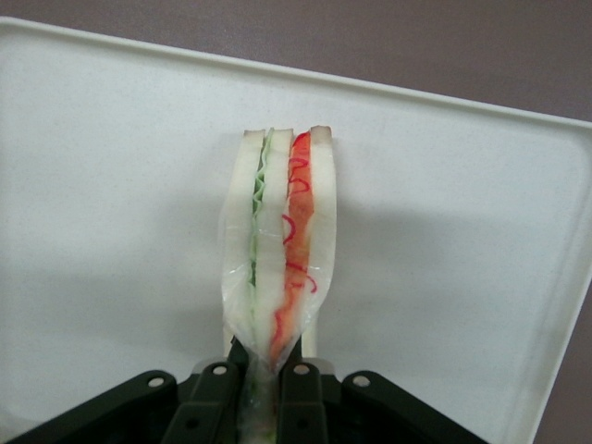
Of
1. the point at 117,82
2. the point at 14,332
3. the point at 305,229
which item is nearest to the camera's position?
the point at 305,229

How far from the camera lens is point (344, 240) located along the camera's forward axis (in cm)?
22.3

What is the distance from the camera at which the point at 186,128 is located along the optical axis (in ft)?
0.673

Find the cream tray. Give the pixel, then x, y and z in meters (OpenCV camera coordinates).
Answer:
(111, 185), at (-0.110, -0.024, 0.211)

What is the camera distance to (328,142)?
0.551 ft

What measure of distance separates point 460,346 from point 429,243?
7.8 cm

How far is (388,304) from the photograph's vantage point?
0.234 meters

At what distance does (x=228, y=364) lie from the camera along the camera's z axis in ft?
0.392

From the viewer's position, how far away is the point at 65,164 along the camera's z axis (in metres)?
0.207

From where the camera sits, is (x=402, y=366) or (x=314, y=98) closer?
(x=314, y=98)

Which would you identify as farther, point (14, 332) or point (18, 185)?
point (14, 332)

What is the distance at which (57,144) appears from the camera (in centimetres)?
20.4

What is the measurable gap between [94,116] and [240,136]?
3.26 inches

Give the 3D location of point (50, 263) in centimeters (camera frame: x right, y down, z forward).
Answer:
(-15.3, 2.2, 22.0)

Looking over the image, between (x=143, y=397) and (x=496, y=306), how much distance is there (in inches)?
8.74

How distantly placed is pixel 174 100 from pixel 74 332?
161 millimetres

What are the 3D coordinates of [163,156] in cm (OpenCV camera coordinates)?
(-7.9, -4.1, 20.8)

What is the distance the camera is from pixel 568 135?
0.701 feet

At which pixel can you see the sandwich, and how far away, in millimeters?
(282, 250), 138 millimeters
